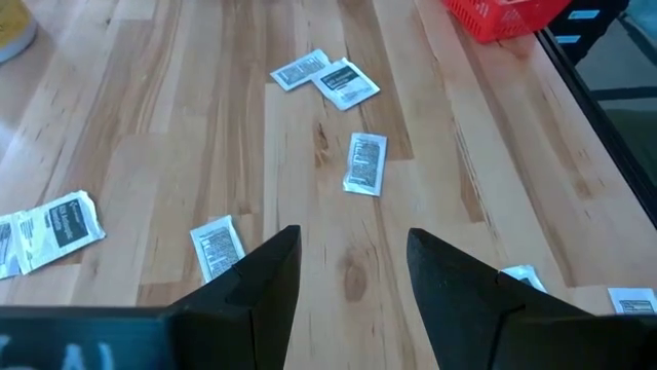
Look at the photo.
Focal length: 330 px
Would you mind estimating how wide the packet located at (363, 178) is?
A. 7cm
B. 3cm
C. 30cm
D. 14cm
B
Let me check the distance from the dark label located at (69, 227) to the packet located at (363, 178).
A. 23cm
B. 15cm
A
